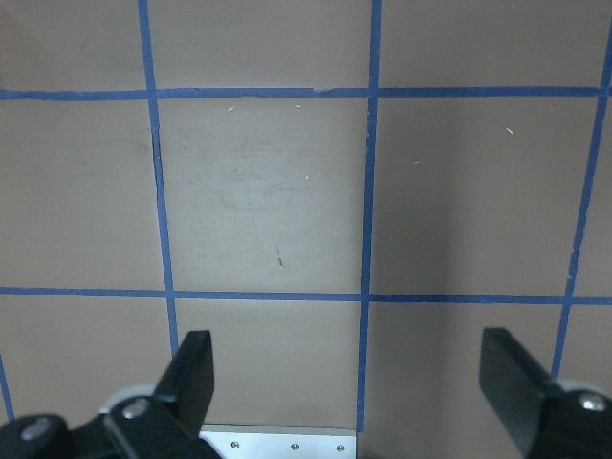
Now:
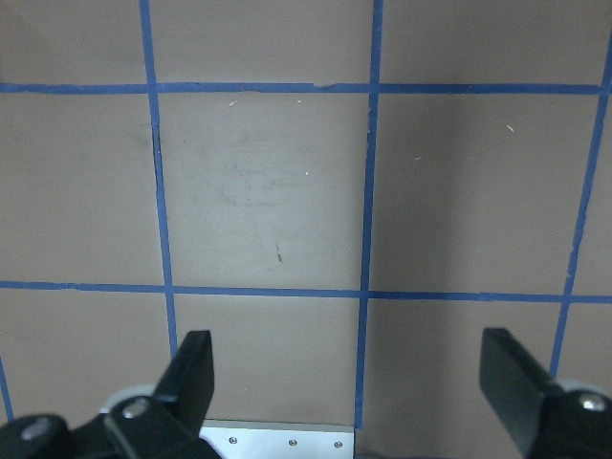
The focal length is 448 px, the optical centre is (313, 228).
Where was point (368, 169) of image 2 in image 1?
[368, 173]
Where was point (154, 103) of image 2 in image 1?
[154, 109]
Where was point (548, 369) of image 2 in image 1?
[549, 370]
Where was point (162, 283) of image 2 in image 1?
[163, 288]
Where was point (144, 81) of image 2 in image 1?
[144, 87]
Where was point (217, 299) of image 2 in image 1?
[218, 304]
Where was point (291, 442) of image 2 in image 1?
[293, 446]
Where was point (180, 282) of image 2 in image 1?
[181, 287]
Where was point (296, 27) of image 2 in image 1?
[295, 32]
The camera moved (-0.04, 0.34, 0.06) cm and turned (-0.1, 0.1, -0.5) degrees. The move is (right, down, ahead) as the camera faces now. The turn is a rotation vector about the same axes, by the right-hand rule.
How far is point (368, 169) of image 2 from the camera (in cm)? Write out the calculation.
Same point in image 1: (368, 173)
Lens distortion: small
Without the rotation = (368, 173) rotated by (0.1, -0.1, 0.5) degrees = (368, 173)
Shift in y = 173 - 169 = 4 px, too small to triangulate
Depth by eye: about 49.9 cm
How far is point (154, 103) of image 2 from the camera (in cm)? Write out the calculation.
Same point in image 1: (154, 109)
Lens distortion: small
Without the rotation = (154, 109) rotated by (0.1, -0.1, 0.5) degrees = (154, 107)
Shift in y = 107 - 103 = 4 px, too small to triangulate
Depth by eye: about 49.0 cm
